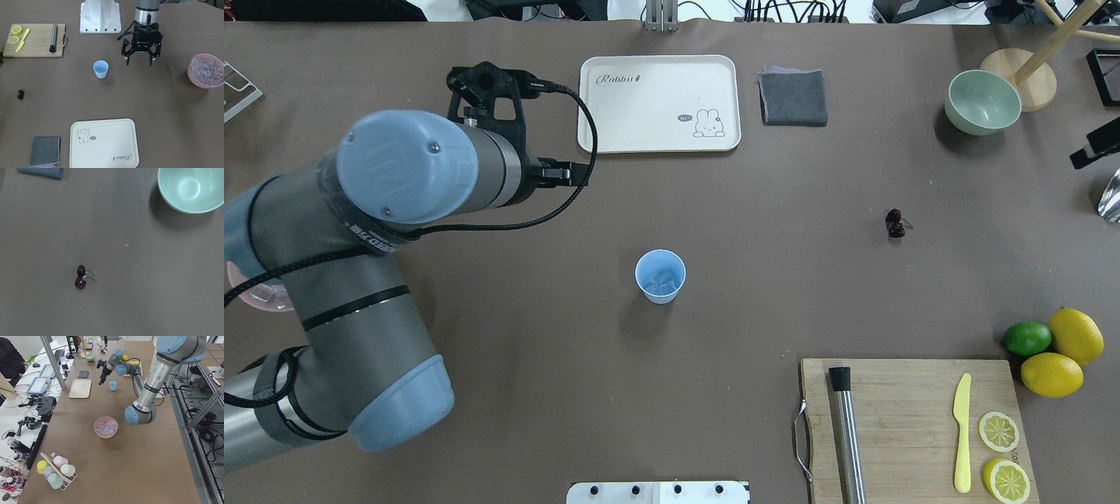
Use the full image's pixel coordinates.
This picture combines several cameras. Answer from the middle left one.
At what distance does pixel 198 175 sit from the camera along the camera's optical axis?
12.96 inches

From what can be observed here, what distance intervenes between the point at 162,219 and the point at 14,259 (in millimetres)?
360

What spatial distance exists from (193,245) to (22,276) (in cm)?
39.9

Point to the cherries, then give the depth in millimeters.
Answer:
[81,277], 355 millimeters

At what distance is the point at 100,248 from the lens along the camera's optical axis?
36.5 centimetres

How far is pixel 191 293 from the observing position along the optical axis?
33.9 cm

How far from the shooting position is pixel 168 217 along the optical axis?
13.58 inches

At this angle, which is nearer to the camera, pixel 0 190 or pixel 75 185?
pixel 75 185

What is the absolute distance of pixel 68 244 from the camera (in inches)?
14.77

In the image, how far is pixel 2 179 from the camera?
15.68 inches

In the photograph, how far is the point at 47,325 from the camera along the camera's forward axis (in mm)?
382

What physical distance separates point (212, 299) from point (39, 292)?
386 mm

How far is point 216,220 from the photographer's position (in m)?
0.332

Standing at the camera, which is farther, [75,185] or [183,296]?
[75,185]

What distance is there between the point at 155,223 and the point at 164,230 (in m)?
0.022

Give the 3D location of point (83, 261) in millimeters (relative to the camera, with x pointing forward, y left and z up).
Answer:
(370, 66, -22)

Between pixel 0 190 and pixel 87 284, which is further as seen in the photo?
pixel 0 190

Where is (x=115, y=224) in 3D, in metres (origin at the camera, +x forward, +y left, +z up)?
(0.360, -0.006, 0.061)
